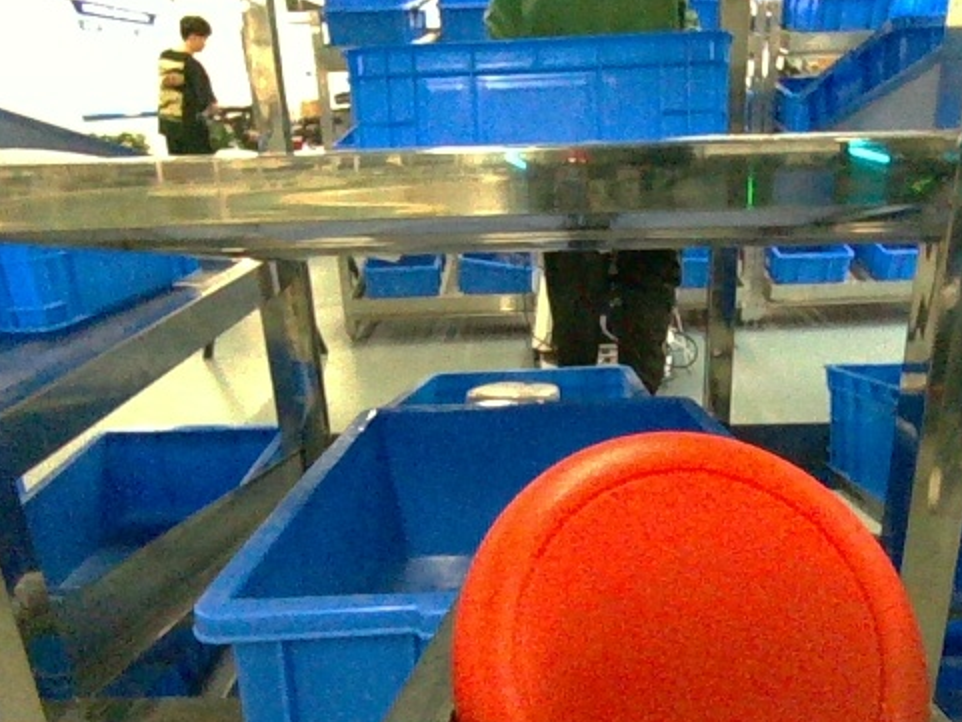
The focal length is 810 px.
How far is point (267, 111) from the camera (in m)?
1.11
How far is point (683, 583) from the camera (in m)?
0.06
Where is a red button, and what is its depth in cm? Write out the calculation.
Location: (693, 647)
Opposite edges: (453, 645), (921, 645)
Size in the image = 921 - 453 = 468 px
Actual size ≈ 3.8 cm
Distance from the camera = focal length * actual size / size in the image = 810 * 3.8 / 468 = 6.6 cm
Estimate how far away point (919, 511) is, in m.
0.52
